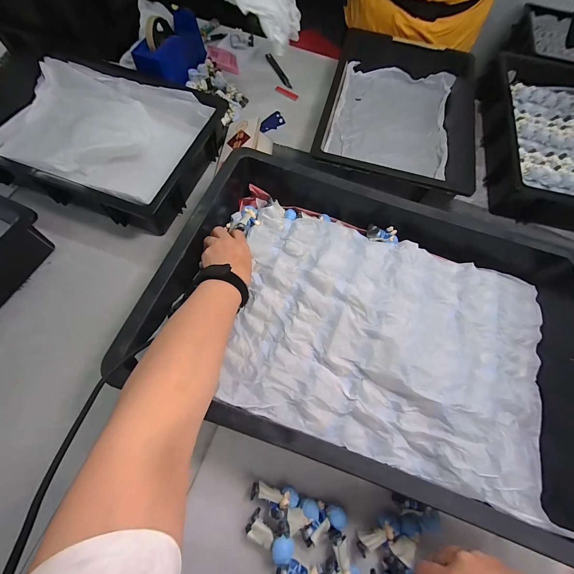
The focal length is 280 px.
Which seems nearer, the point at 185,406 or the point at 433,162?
the point at 185,406

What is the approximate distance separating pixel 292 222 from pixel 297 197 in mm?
65

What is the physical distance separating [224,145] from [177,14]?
0.35 m

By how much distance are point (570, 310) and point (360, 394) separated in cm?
33.4

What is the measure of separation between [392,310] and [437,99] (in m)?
0.64

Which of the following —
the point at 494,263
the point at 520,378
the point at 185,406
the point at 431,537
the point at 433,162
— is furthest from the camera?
the point at 433,162

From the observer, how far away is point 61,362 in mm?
432

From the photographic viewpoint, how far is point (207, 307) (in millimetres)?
274

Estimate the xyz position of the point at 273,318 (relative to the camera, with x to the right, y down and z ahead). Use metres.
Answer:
(-0.020, 0.047, 0.419)

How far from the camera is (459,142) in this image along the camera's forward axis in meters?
0.60

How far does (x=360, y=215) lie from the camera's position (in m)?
0.52

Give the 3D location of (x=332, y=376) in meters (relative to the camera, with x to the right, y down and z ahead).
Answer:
(0.065, 0.127, 0.393)

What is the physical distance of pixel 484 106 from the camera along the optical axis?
2.298 feet

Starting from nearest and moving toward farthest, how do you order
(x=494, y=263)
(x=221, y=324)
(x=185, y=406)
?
(x=185, y=406), (x=221, y=324), (x=494, y=263)

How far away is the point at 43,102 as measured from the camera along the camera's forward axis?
24.02 inches

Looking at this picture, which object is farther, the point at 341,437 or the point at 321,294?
the point at 321,294

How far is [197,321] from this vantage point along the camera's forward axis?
0.26m

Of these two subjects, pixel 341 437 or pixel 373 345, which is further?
pixel 373 345

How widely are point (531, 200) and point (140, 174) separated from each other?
0.80m

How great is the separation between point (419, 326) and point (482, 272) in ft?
0.58

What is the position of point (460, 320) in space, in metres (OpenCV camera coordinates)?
(0.275, 0.052, 0.439)

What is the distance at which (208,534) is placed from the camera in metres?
0.36

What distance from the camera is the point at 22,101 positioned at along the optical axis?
59.0 centimetres
